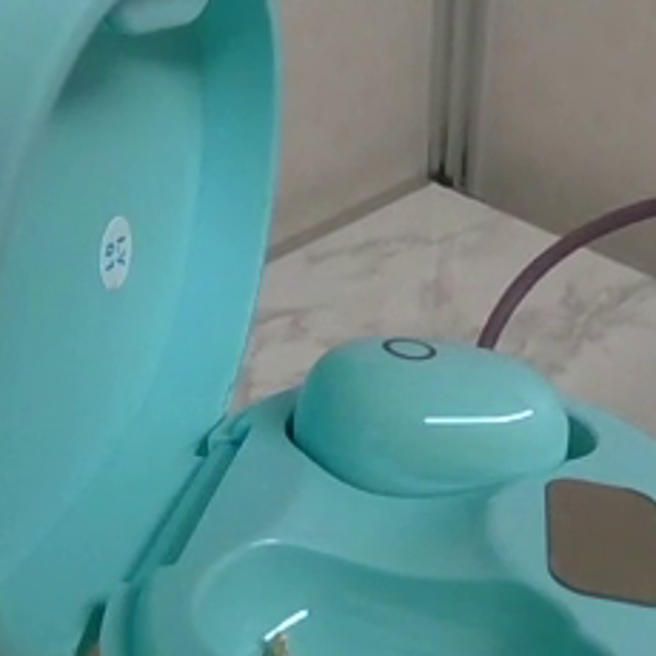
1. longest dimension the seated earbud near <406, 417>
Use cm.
2.1
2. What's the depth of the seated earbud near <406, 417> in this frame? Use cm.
7.9
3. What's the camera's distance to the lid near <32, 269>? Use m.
0.068
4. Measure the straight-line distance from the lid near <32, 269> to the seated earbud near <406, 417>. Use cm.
2.7
